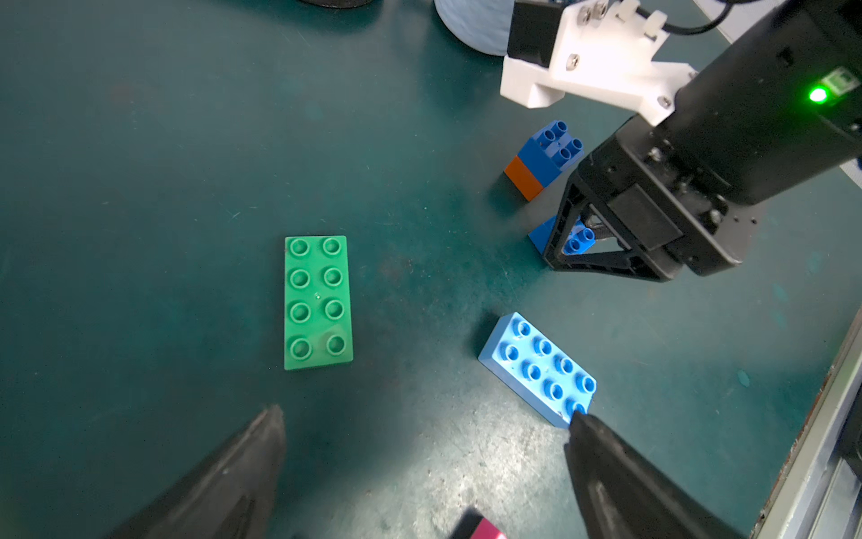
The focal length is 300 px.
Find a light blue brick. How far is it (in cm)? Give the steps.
Pixel: (542, 368)
Opposite edges: (518, 395), (558, 347)
Span in pixels = sqrt((558 - 518)^2 + (395 - 347)^2) = 62 px
Physical span ≈ 3.5 cm
Distance = focal length * physical span / span in pixels = 300 * 3.5 / 62 = 16.9 cm
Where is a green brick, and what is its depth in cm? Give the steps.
Pixel: (317, 302)
Opposite edges: (316, 236), (319, 366)
Span in pixels = sqrt((319 - 316)^2 + (366 - 236)^2) = 130 px
Physical span ≈ 6.3 cm
Distance = focal length * physical span / span in pixels = 300 * 6.3 / 130 = 14.5 cm
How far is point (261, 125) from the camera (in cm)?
19.4
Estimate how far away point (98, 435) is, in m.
0.127
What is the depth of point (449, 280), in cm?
19.4
